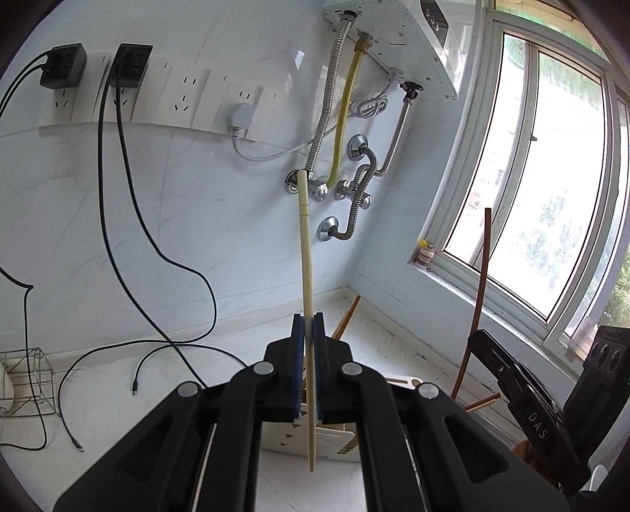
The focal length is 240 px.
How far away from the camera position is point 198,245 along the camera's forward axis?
0.371m

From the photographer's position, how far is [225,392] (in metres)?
0.066

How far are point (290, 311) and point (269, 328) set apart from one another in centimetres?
8.9

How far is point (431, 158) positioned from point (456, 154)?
8.9cm

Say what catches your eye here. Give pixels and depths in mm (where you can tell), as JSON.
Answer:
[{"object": "cream utensil holder", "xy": [335, 443], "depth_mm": 273}, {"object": "pale chopstick", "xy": [305, 252]}, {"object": "window", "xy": [551, 189]}, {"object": "wire rack", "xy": [28, 378]}]

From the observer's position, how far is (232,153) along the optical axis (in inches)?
12.86

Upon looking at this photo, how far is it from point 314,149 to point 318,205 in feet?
0.483

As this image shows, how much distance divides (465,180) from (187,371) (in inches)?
33.35

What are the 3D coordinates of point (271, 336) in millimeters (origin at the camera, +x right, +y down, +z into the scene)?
(-97, 172, 555)

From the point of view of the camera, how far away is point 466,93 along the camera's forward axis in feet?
1.496

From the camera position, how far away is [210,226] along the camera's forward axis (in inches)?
14.52

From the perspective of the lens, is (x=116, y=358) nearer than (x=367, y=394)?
No

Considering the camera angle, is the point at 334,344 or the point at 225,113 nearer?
the point at 334,344

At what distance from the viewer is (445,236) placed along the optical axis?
0.651 metres

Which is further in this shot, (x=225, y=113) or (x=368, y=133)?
(x=368, y=133)

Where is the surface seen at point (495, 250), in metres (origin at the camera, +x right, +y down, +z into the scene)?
(0.563, -0.041, 0.587)

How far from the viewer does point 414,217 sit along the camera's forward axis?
2.104 feet

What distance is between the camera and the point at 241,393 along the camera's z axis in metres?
0.065
